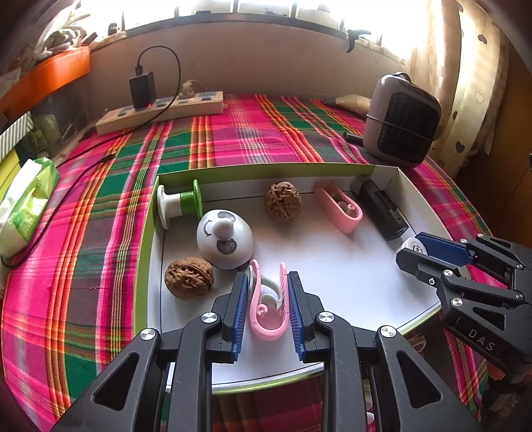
Q1. Smaller in real life: the small knob or the pink curled plastic clip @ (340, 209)?
A1. small knob

Q2. Compared to the pink curled plastic clip, is the power strip more to the left or to the right in this photo?
A2. left

Q3. Relative to the small knob, is the pink curled plastic clip on the left or the right in the image?
A3. right

Q4. In this photo, would you say the small knob is down or up from the power strip?
A4. down

